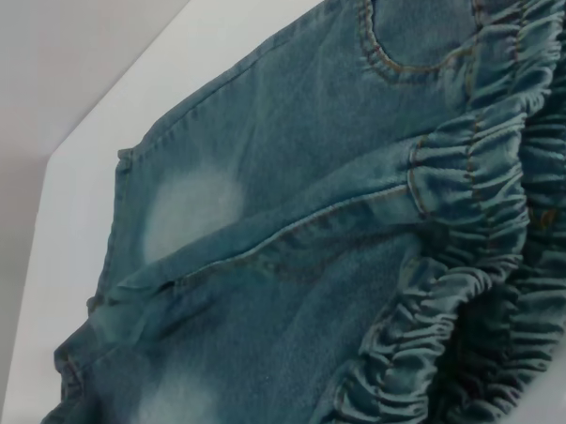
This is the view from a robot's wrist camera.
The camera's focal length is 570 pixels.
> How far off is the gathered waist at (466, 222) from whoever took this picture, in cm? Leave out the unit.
22.3
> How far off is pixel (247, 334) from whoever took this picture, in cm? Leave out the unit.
34.5
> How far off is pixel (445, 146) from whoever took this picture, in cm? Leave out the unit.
22.8
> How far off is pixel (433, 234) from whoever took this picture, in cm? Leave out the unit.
24.5
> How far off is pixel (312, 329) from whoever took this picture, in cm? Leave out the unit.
29.6
